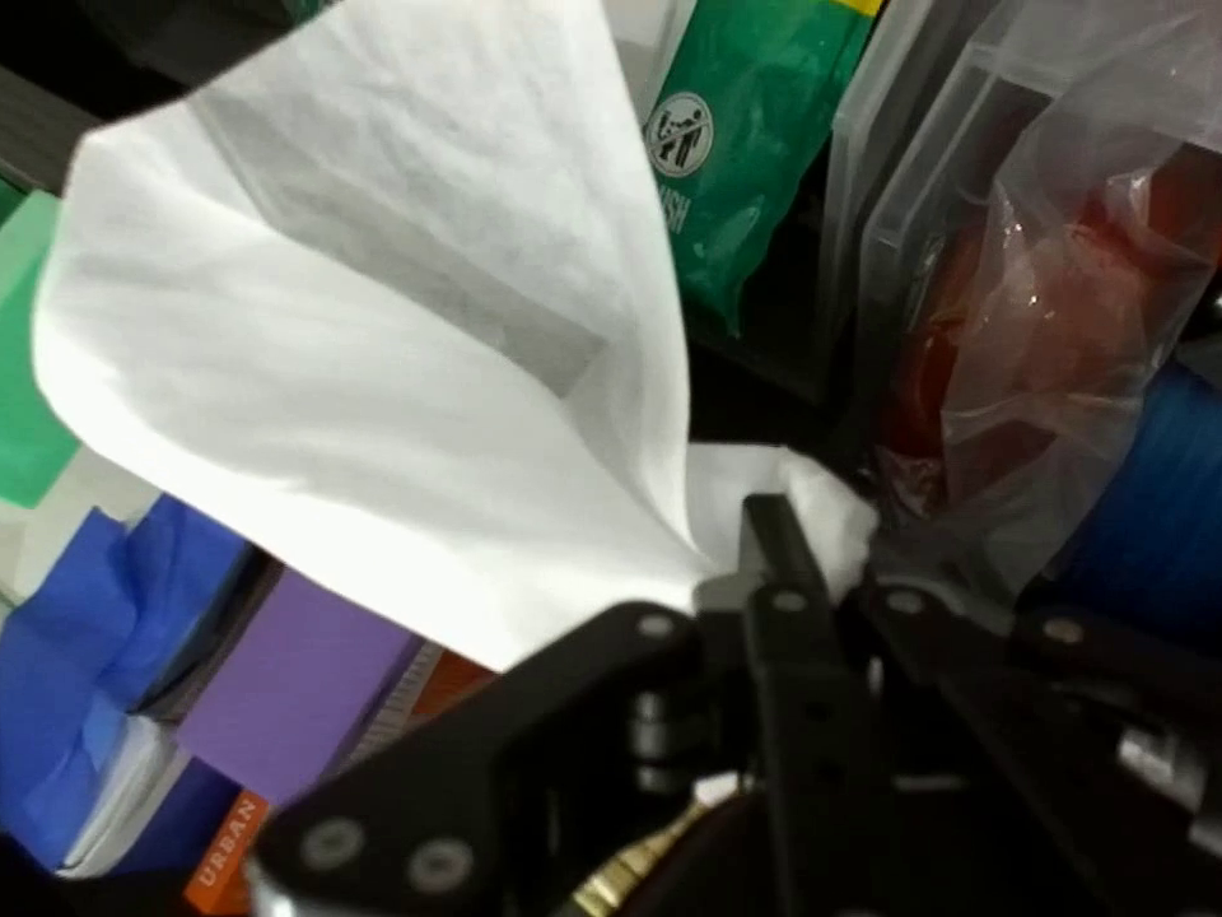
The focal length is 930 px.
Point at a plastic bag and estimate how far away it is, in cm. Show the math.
Location: (1068, 282)
Endpoints: (955, 237), (1173, 342)
Span in the image = √((1173 - 955)² + (342 - 237)²) = 242 px
Physical span ≈ 7.5 cm
Depth = focal length × physical span / span in the image = 930 × 7.5 / 242 = 28.8 cm
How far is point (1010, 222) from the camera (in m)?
0.298
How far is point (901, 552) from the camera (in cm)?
32.5
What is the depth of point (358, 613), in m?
0.241
